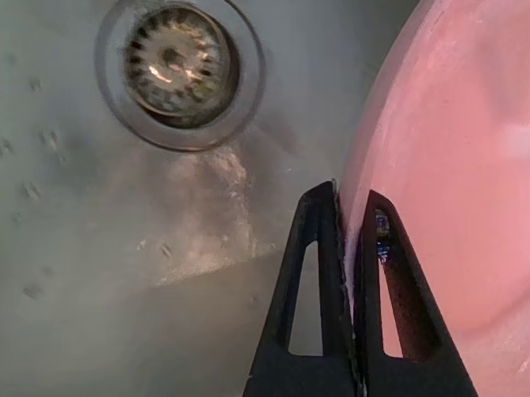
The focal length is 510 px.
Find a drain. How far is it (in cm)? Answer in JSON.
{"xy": [152, 81], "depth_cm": 34.8}
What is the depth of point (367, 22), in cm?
40.1
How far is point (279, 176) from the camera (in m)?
0.40
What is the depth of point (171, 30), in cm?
34.8
